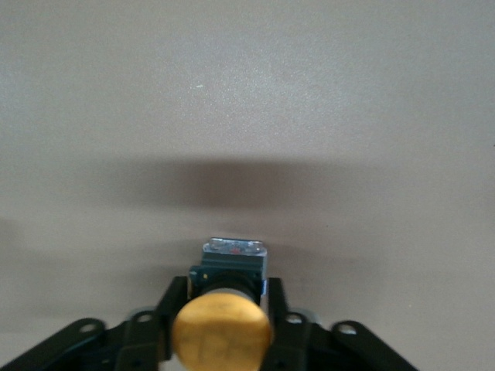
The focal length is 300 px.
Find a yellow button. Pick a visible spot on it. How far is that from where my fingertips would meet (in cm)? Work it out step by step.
Where the fingertips would meet: pixel (229, 295), depth ≈ 16.4 cm
Yellow button: pixel (220, 330), depth ≈ 11.3 cm
Forward = object depth - fingertip depth = 11.3 - 16.4 = -5.1 cm
Right of the fingertips ≈ 0.0 cm
Down from the fingertips ≈ -0.5 cm
Total distance = √(forward² + right² + down²) = √((-5.1)² + 0.0² + (-0.5)²) = 5.1 cm
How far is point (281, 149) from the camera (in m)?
0.175
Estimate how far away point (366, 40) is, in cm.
16.6
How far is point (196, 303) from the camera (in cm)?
11.6
